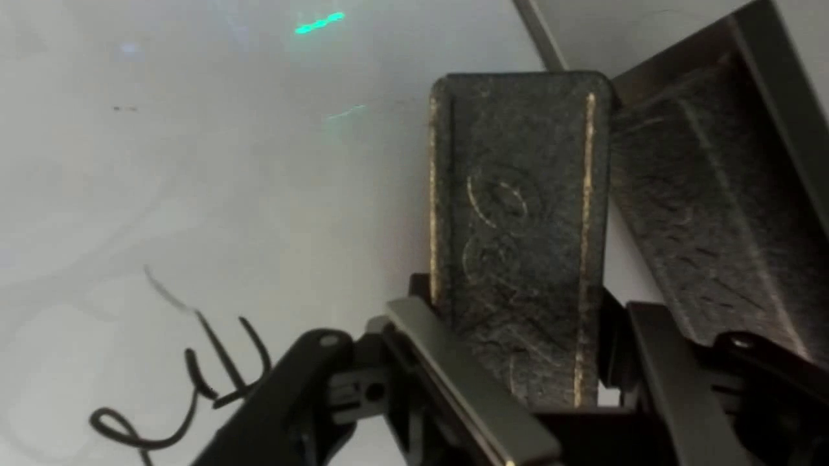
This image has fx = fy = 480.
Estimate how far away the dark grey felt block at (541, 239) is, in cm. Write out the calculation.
True size ~ 4.8 cm
Opposite edges: (431, 239), (604, 239)
Size in the image = 604 - 431 = 173 px
Distance from the camera = focal length * true size / size in the image = 480 * 4.8 / 173 = 13.3 cm
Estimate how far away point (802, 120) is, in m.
0.140
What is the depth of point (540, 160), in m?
0.128
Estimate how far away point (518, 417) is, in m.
0.082
